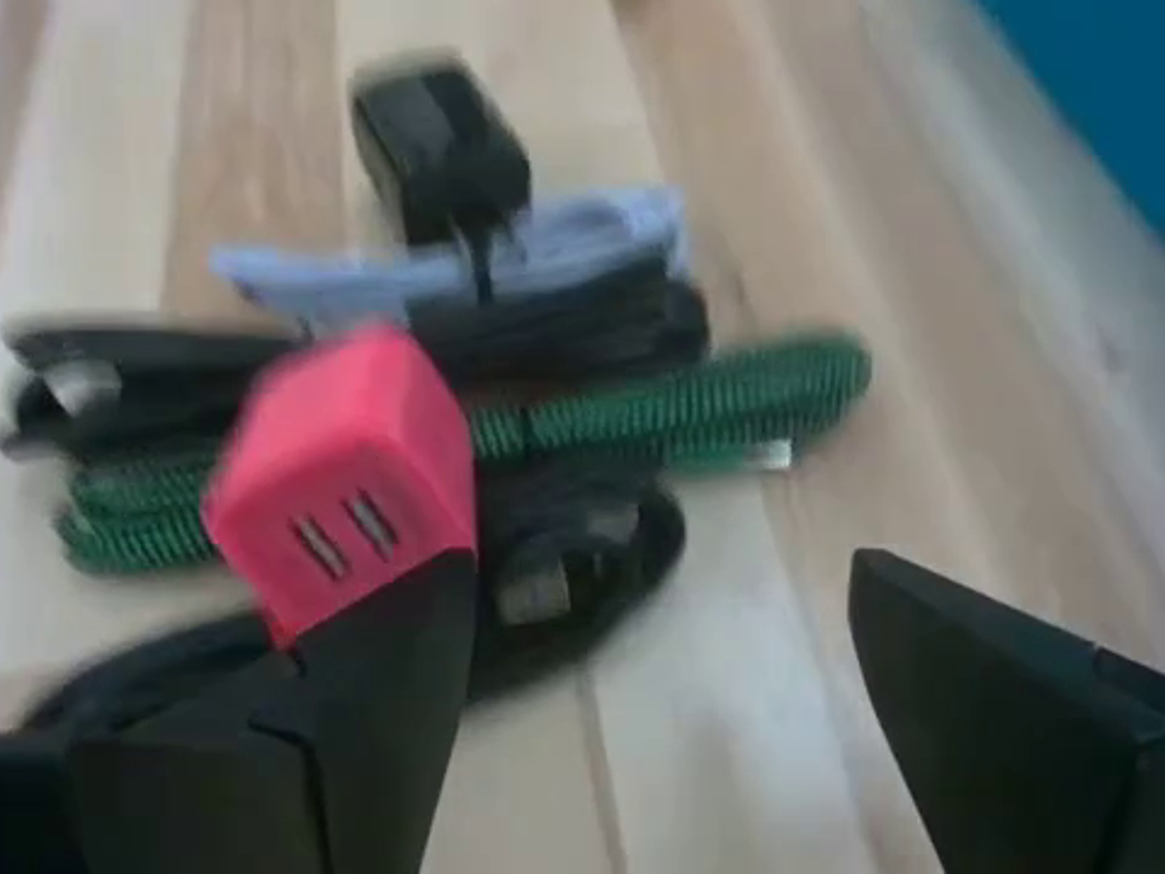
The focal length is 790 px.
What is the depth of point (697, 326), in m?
0.174
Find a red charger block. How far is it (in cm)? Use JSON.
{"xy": [341, 474], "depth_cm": 11.3}
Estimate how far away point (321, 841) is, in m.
0.060
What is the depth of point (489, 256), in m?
0.184
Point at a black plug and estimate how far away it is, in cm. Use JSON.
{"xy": [438, 146], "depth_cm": 18.0}
